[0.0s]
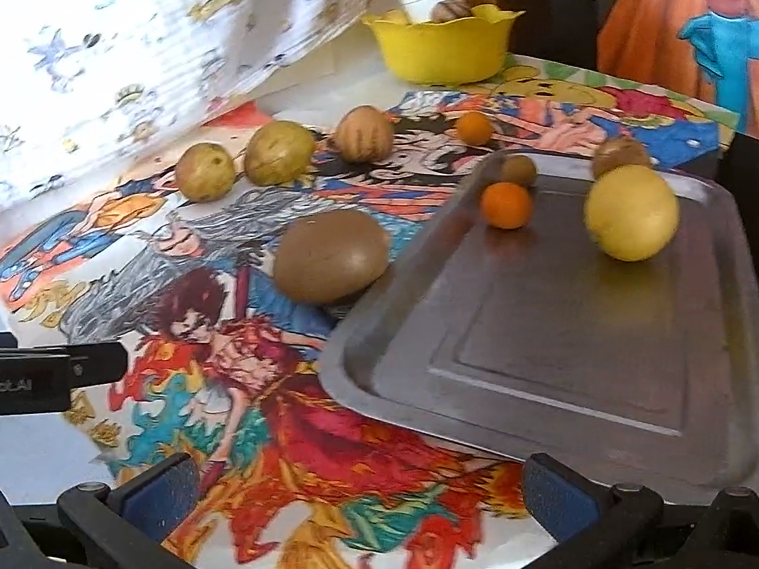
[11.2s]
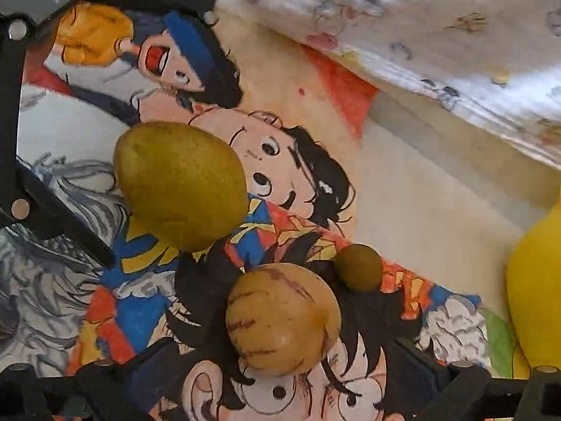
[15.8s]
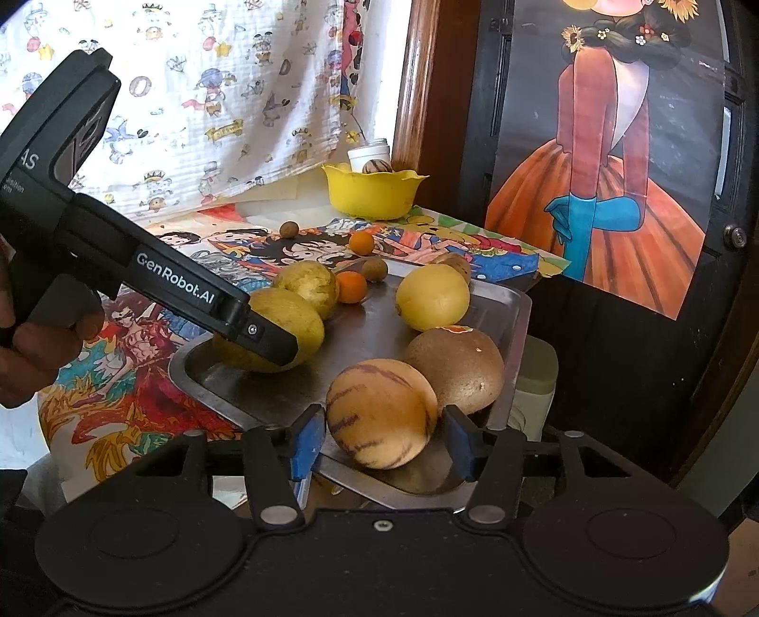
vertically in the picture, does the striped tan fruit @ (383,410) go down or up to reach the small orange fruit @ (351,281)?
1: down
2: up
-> 2
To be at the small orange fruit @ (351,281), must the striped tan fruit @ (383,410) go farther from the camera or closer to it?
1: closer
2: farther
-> 2
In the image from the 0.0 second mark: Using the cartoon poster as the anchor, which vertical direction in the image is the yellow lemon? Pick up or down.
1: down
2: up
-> 2
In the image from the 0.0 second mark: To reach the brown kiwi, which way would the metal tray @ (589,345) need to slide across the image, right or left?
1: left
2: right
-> 1
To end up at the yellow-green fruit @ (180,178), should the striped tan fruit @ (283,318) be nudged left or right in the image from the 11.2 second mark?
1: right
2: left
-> 2
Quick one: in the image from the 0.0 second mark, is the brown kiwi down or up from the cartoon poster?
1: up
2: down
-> 1
